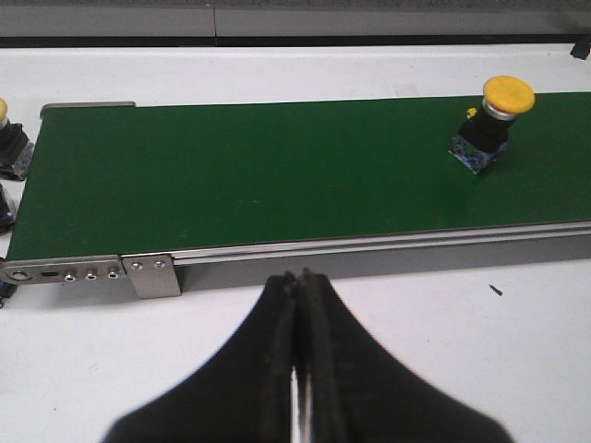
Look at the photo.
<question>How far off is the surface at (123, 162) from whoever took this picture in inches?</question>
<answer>Approximately 14.4 inches.</answer>
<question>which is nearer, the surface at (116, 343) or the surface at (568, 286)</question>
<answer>Pretty sure it's the surface at (116, 343).</answer>
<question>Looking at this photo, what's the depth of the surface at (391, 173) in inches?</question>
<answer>Its depth is about 15.0 inches.</answer>
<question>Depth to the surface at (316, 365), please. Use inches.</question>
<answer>I'd say 3.1 inches.</answer>
